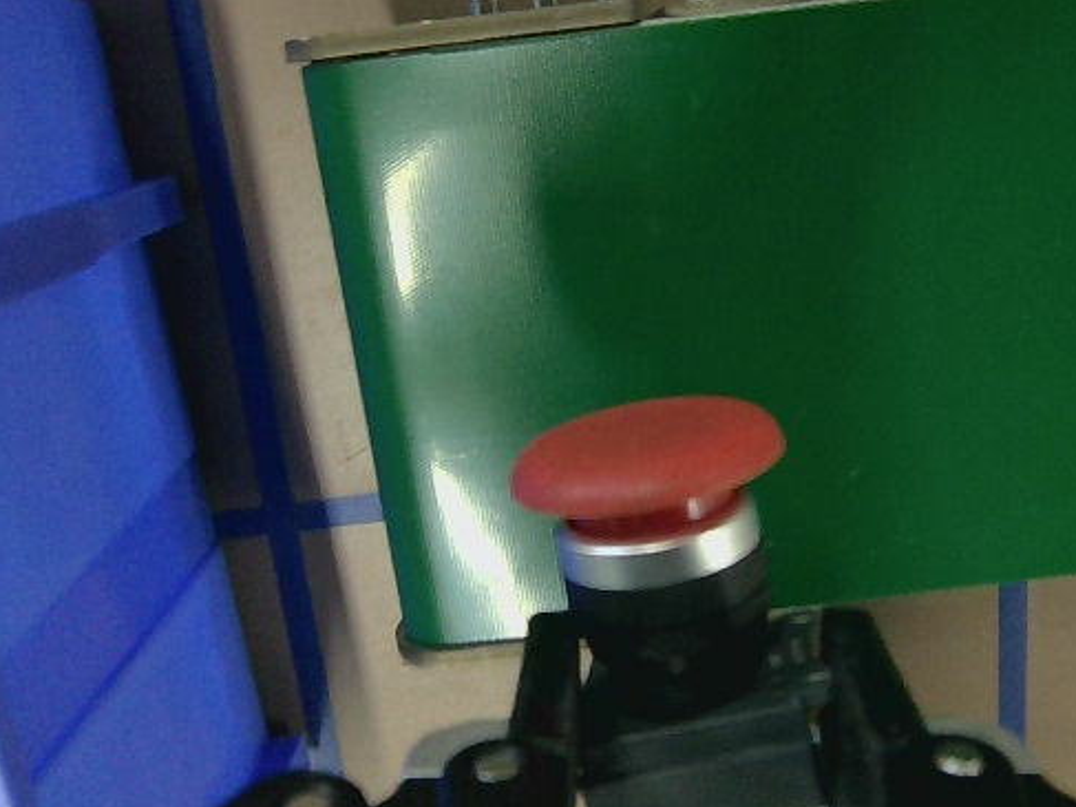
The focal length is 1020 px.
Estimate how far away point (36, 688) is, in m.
0.221
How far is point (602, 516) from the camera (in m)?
0.146
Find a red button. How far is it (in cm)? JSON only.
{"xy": [666, 454], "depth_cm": 14.8}
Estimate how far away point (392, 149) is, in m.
0.213
